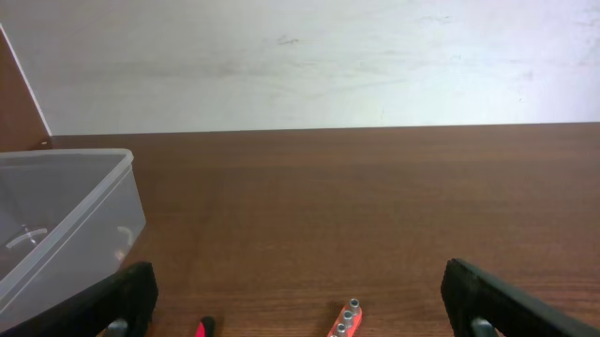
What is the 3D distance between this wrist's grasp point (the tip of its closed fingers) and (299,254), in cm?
24.3

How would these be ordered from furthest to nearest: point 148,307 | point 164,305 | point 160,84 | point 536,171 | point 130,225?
point 160,84
point 536,171
point 130,225
point 164,305
point 148,307

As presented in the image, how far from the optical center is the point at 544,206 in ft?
1.274

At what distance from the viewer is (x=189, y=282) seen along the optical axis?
0.996 feet

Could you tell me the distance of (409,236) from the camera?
13.80 inches

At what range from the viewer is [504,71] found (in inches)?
22.22

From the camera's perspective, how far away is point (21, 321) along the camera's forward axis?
0.202 meters

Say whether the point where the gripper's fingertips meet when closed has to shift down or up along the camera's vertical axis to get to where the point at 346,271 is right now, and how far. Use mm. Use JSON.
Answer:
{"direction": "down", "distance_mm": 71}

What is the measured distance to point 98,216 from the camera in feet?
0.910

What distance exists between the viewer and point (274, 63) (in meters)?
0.568

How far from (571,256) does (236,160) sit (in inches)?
18.08

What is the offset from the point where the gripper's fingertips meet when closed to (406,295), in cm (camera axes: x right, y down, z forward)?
(9.9, 8.4, 18.7)

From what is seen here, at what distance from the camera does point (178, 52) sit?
56.1 centimetres

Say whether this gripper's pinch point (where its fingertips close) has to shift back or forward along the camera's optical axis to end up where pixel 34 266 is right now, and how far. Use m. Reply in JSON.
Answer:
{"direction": "forward", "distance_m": 0.111}

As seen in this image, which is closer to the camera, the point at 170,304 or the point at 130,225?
the point at 170,304

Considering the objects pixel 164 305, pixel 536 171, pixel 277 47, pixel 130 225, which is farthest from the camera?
pixel 277 47

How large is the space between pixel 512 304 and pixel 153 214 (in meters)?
0.413

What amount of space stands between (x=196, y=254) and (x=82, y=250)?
0.109 metres

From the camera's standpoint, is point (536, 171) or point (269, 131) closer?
point (536, 171)

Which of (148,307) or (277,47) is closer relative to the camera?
(148,307)

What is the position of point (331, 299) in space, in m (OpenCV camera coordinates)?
(0.028, 0.121, 0.282)

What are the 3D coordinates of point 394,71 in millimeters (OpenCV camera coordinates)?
(175, -184, 571)

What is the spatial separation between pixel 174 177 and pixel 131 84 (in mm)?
248

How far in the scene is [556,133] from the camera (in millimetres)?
577

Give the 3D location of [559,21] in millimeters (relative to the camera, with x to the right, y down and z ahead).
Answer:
(445, -256, 520)

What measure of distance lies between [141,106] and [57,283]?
45.9 cm
